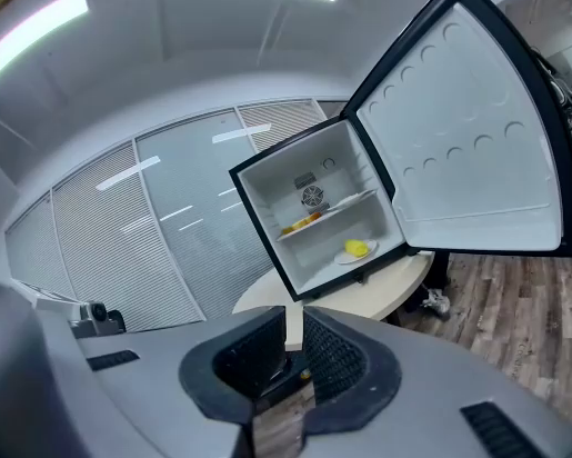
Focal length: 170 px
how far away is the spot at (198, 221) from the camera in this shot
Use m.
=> Its depth is about 1.368 metres.
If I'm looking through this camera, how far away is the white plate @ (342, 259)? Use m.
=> Around 0.524 metres.
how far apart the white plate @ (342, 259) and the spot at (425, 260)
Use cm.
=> Around 24.8 centimetres, point to point.
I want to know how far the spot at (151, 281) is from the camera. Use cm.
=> The depth is 115.7 centimetres.
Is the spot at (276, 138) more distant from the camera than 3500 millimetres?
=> No.
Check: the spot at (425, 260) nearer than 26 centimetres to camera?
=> No.
